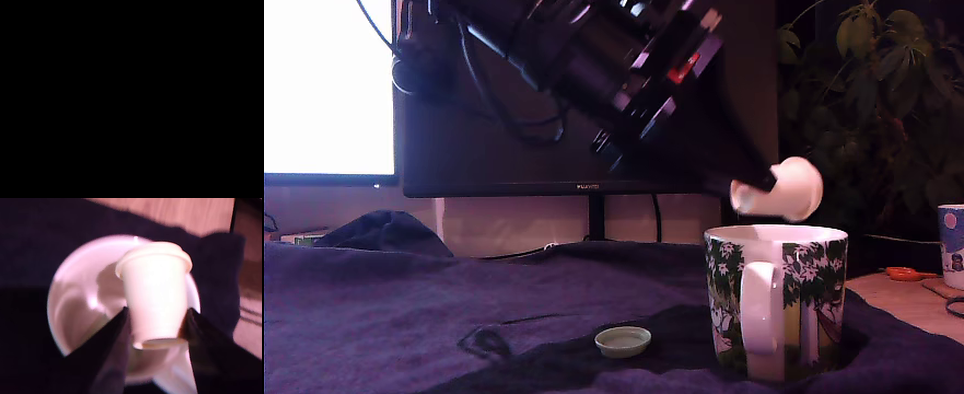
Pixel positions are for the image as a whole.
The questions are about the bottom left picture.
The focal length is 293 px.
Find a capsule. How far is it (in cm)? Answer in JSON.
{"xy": [156, 294], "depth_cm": 11.7}
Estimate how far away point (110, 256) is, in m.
0.18
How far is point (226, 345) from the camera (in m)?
0.08
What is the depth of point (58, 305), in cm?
15.2
